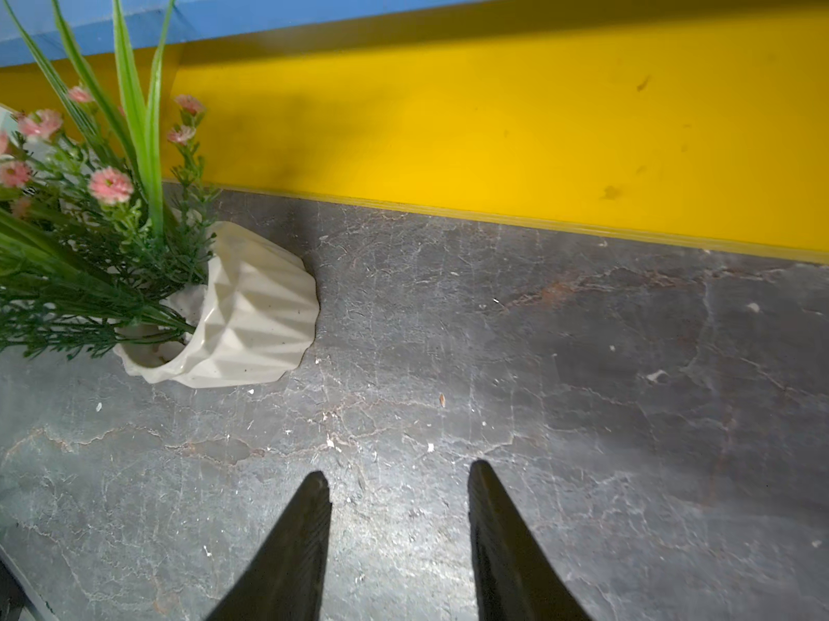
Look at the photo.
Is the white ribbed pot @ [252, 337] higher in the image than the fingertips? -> Yes.
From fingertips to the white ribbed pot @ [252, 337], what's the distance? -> 123 mm away.
